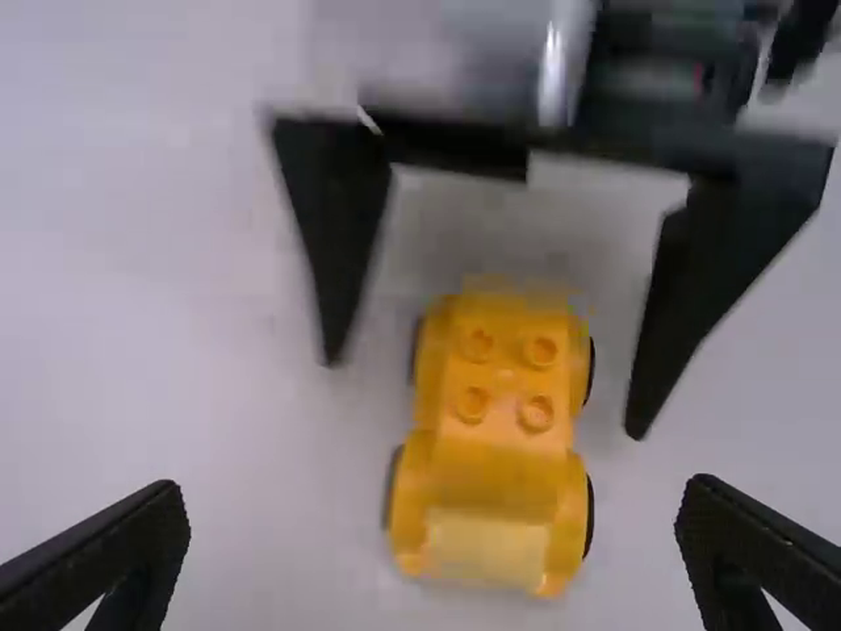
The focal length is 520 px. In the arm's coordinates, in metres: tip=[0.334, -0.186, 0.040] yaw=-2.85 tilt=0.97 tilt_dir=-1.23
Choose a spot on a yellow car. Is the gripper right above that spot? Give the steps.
Yellow car: at (492, 498)
Spot straight below the gripper: (445, 531)
Offset right in the picture: about 0.011 m
Offset up in the picture: about 0.007 m
Picture right, in the arm's axes = (cos(yaw), sin(yaw)) = (cos(-2.85), sin(-2.85)) = (-0.958, -0.287)
Picture up, in the arm's axes = (-sin(yaw), cos(yaw)) = (0.287, -0.958)
Move = offset right * picture right + offset up * picture up = 0.011 * (-0.958, -0.287) + 0.007 * (0.287, -0.958) = (-0.009, -0.010) m
Goal = tip + move = (0.334, -0.186) + (-0.009, -0.010) = (0.325, -0.196) m
Length of the move = sqrt((-0.009)^2 + (-0.010)^2) = 0.013 m
Lined up (within 0.02 m)? 0.013 < 0.02, so yes
